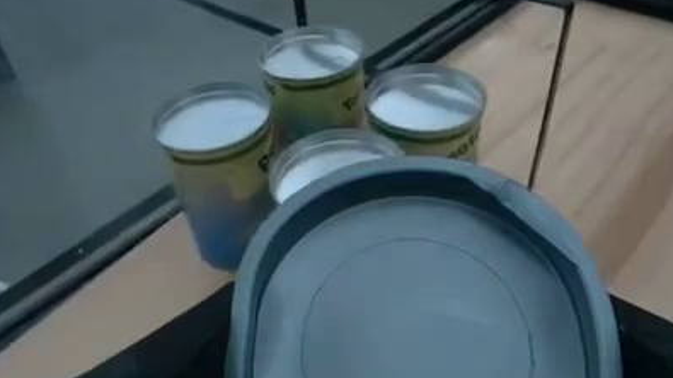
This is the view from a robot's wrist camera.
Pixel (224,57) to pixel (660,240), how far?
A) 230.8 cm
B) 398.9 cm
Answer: A)
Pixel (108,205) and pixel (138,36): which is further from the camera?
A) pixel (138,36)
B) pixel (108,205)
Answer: A)
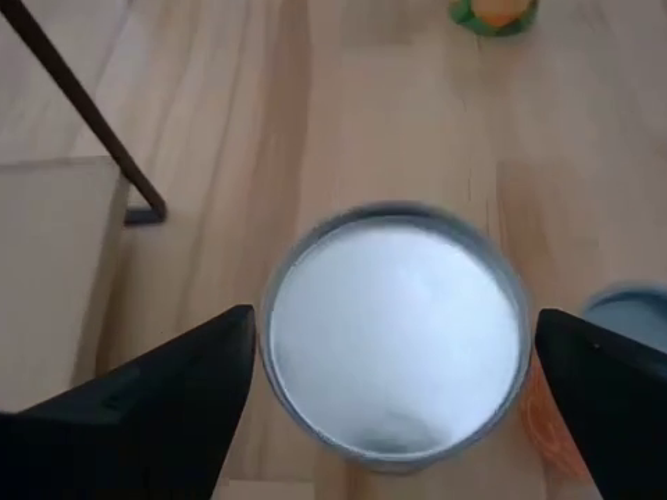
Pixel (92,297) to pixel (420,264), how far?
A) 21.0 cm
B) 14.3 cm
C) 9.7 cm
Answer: B)
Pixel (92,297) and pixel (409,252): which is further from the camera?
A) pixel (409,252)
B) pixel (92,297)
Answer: B)
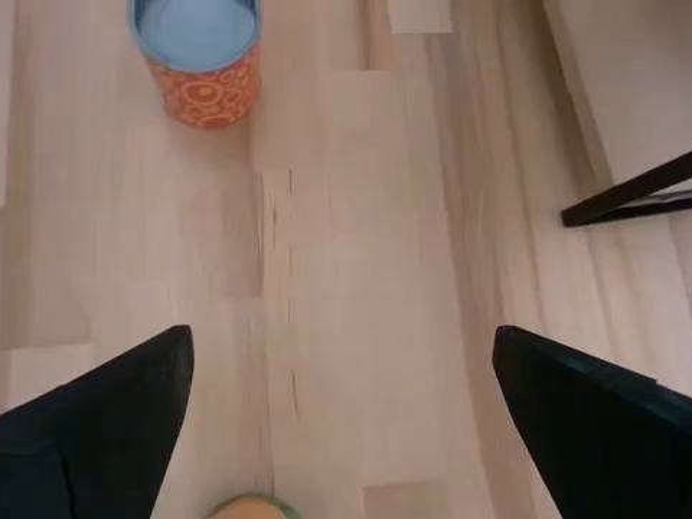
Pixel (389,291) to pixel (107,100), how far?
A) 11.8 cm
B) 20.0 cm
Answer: B)
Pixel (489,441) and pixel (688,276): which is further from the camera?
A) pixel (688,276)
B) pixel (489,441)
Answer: A)
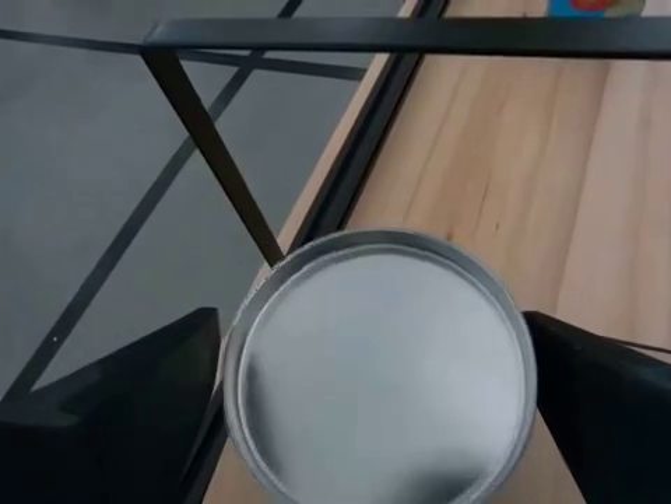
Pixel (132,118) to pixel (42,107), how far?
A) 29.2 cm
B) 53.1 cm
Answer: B)
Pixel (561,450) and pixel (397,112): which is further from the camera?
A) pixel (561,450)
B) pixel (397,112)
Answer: B)
